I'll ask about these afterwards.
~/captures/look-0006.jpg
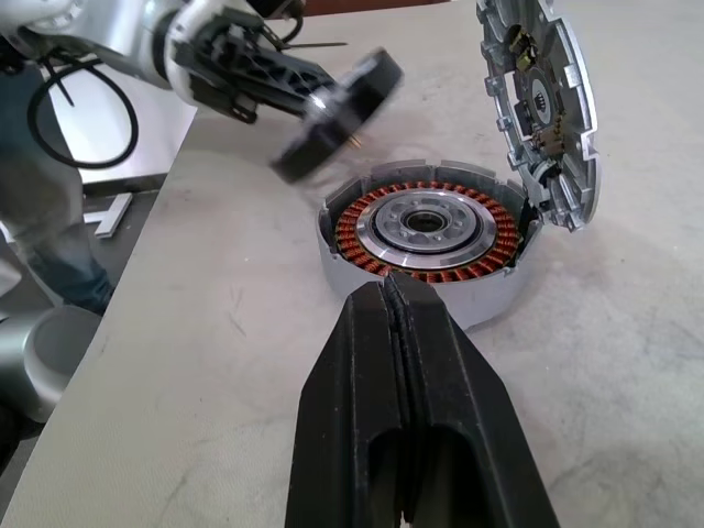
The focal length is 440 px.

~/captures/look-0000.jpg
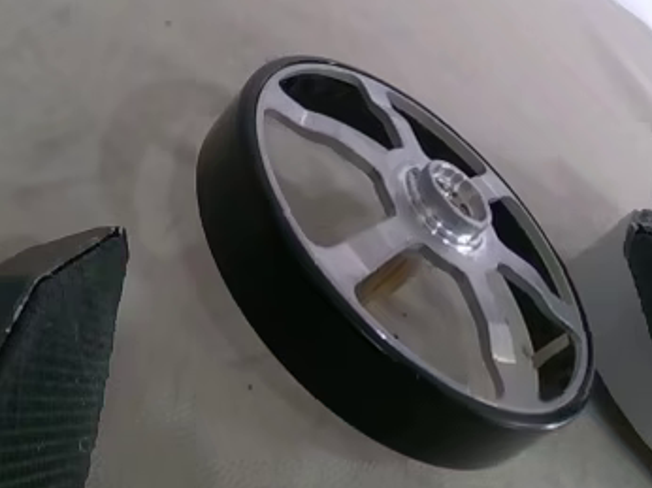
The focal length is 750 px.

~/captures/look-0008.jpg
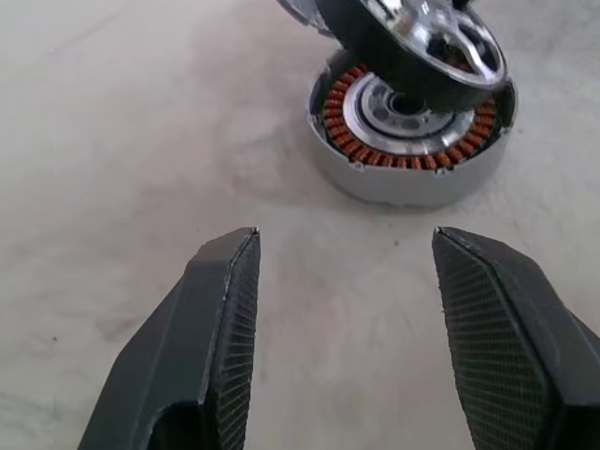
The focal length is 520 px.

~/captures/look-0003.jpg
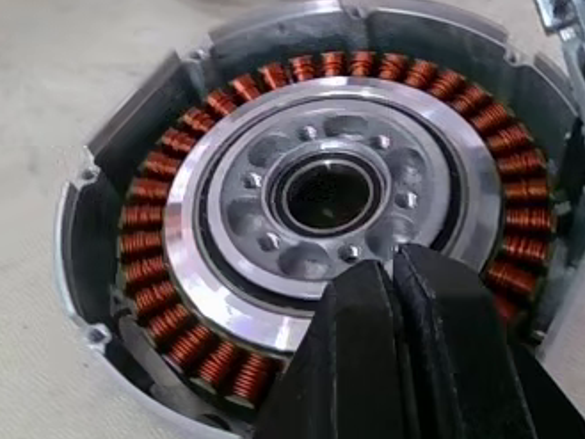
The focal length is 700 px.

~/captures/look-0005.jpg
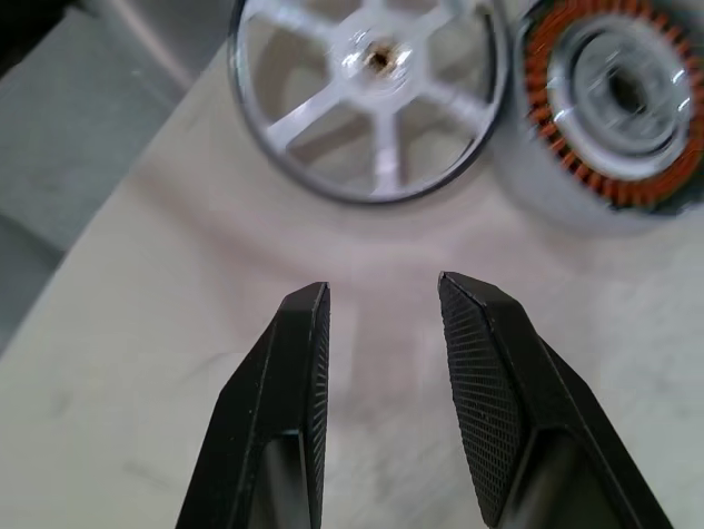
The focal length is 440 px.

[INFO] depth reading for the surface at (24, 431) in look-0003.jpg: 5.5 inches
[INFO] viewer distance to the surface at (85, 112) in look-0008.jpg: 11.2 inches
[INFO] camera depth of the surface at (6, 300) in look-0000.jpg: 3.0 inches
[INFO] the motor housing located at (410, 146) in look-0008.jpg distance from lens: 8.6 inches
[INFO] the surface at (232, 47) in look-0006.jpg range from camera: 9.3 inches
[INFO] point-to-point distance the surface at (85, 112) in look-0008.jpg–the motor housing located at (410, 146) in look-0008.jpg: 7.1 inches
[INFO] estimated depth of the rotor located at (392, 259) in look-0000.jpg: 5.0 inches
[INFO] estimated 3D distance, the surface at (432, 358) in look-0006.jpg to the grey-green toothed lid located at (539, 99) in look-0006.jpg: 4.8 inches
